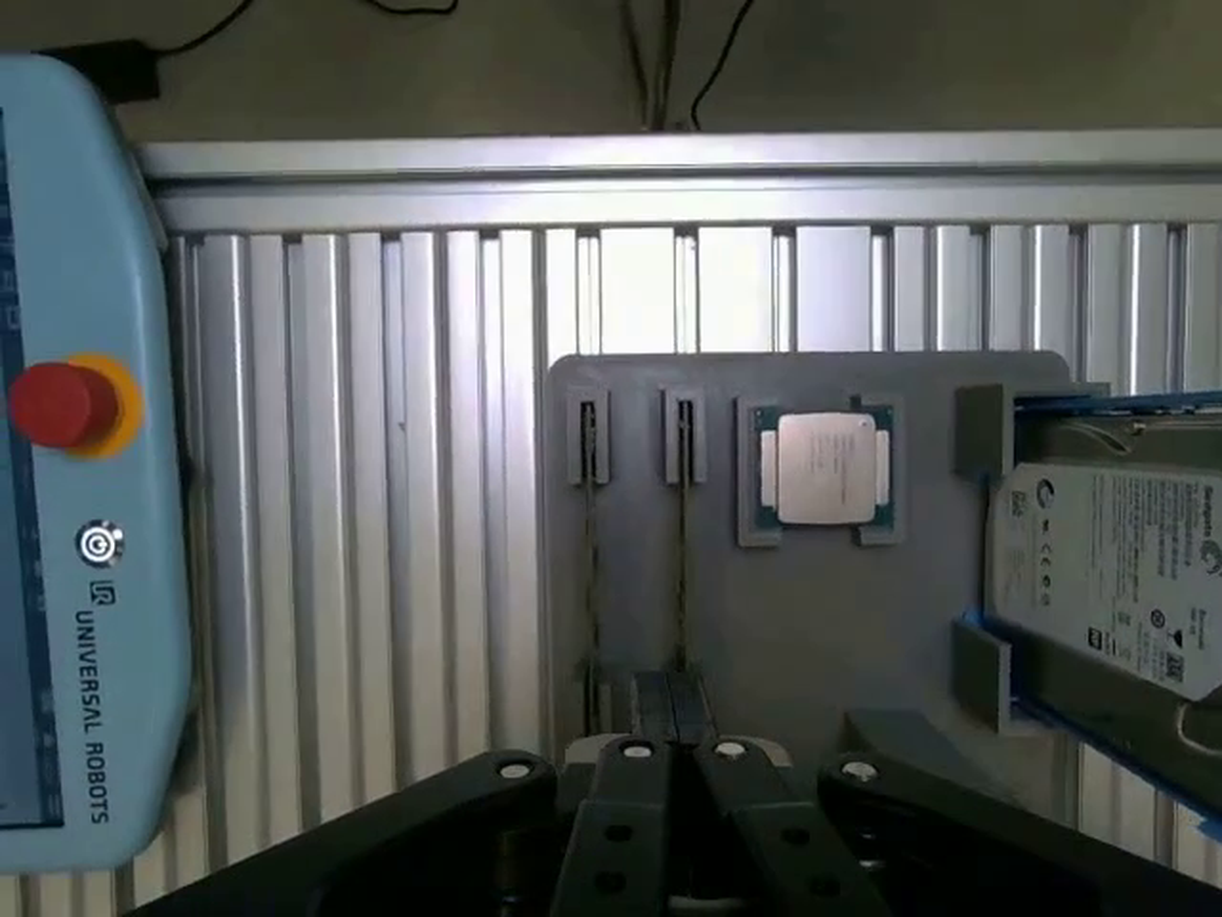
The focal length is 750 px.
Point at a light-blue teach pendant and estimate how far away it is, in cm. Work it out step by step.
Pixel: (77, 478)
Opposite edges: (96, 92), (96, 870)
Size in pixels = 870 - 92 = 778 px
Actual size ~ 28.4 cm
Depth = focal length * actual size / size in pixels = 750 * 28.4 / 778 = 27.4 cm
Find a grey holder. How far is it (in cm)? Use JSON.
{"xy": [802, 633], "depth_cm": 30.1}
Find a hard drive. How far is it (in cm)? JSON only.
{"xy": [1116, 593], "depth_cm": 22.0}
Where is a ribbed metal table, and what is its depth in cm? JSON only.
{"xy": [382, 478], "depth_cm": 30.8}
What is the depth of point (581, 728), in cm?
29.9
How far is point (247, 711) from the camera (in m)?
0.31
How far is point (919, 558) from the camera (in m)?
0.30
